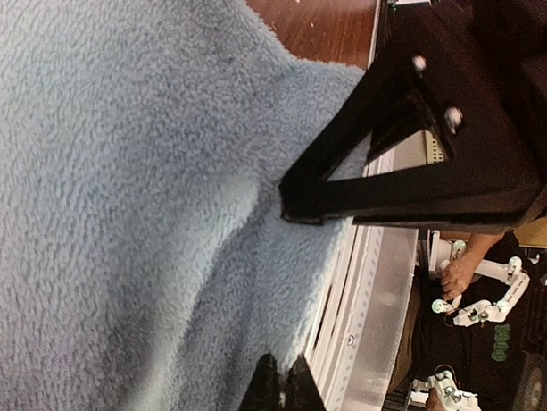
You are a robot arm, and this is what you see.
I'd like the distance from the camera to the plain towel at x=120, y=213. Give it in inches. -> Approximately 2.7 in
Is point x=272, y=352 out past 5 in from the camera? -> No
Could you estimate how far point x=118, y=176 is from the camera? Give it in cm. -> Approximately 6.7 cm
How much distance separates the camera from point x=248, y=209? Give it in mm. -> Approximately 101 mm
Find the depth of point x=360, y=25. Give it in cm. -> Approximately 25.5 cm
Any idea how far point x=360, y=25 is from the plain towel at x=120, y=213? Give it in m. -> Approximately 0.289 m
